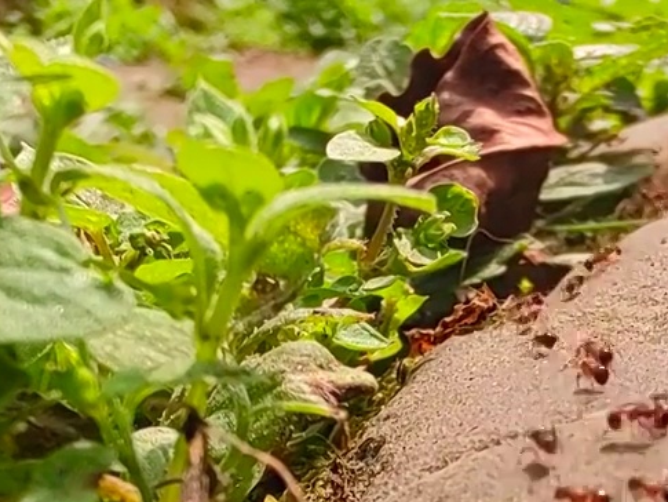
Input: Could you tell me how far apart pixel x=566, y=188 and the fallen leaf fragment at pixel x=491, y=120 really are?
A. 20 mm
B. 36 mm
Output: A.
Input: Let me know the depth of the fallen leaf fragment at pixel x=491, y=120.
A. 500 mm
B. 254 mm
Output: B.
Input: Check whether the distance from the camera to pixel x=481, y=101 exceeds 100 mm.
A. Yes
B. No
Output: A.
